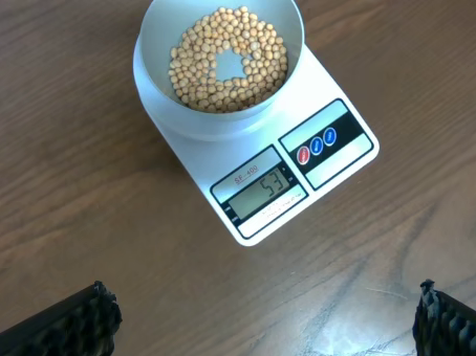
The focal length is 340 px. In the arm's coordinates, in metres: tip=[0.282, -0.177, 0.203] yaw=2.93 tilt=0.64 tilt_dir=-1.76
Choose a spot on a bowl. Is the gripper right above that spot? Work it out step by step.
Bowl: pixel (230, 65)
Where the gripper would land: (271, 269)
Offset right in the picture ≈ -0.035 m
Offset up in the picture ≈ 0.168 m
Picture right, in the arm's axes = (cos(yaw), sin(yaw)) = (cos(2.93), sin(2.93)) = (-0.978, 0.210)
Picture up, in the arm's axes = (-sin(yaw), cos(yaw)) = (-0.210, -0.978)
Move = offset right × picture right + offset up × picture up = -0.035 × (-0.978, 0.210) + 0.168 × (-0.210, -0.978) = (-0.001, -0.172) m
Goal = tip + move = (0.282, -0.177) + (-0.001, -0.172) = (0.281, -0.349) m
Distance to move = √((-0.001)² + (-0.172)²) = 0.172 m
Lined up (within 0.02 m)? 0.172 ≥ 0.02, so no
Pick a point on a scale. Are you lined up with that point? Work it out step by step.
Scale: pixel (198, 157)
Where the gripper would land: (271, 269)
Offset right in the picture ≈ -0.063 m
Offset up in the picture ≈ 0.094 m
Picture right, in the arm's axes = (cos(yaw), sin(yaw)) = (cos(2.93), sin(2.93)) = (-0.978, 0.210)
Picture up, in the arm's axes = (-sin(yaw), cos(yaw)) = (-0.210, -0.978)
Move = offset right × picture right + offset up × picture up = -0.063 × (-0.978, 0.210) + 0.094 × (-0.210, -0.978) = (0.042, -0.105) m
Goal = tip + move = (0.282, -0.177) + (0.042, -0.105) = (0.324, -0.282) m
Distance to move = √(0.042² + (-0.105)²) = 0.113 m
Lined up (within 0.02 m)? 0.113 ≥ 0.02, so no
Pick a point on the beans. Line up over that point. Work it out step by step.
Beans: pixel (198, 72)
Where the gripper would land: (271, 269)
Offset right in the picture ≈ -0.061 m
Offset up in the picture ≈ 0.159 m
Picture right, in the arm's axes = (cos(yaw), sin(yaw)) = (cos(2.93), sin(2.93)) = (-0.978, 0.210)
Picture up, in the arm's axes = (-sin(yaw), cos(yaw)) = (-0.210, -0.978)
Move = offset right × picture right + offset up × picture up = -0.061 × (-0.978, 0.210) + 0.159 × (-0.210, -0.978) = (0.026, -0.168) m
Goal = tip + move = (0.282, -0.177) + (0.026, -0.168) = (0.308, -0.345) m
Distance to move = √(0.026² + (-0.168)²) = 0.170 m
Already lined up (within 0.02 m)? 0.170 ≥ 0.02, so no
